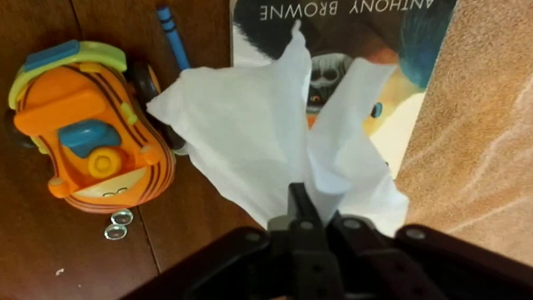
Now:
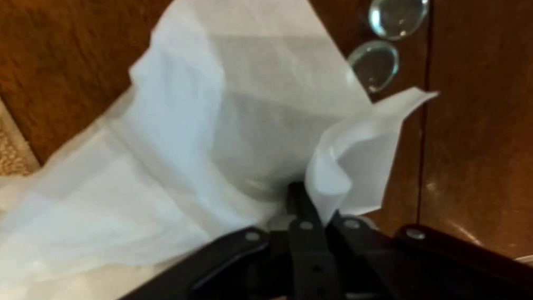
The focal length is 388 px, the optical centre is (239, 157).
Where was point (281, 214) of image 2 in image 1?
moved
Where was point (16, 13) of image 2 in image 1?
out of view
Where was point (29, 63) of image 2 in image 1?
out of view
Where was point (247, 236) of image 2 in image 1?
on the gripper
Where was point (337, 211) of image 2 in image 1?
on the gripper
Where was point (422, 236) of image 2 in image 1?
on the gripper
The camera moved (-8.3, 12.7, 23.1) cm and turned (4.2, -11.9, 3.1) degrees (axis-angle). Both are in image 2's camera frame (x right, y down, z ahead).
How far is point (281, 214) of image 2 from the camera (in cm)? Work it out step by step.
Match in image 1: it moved, so can't triangulate
Depth by eye ≈ 15.5 cm
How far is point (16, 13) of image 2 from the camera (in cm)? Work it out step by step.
Match in image 1: out of view, so can't triangulate
Depth by eye ≈ 11.8 cm
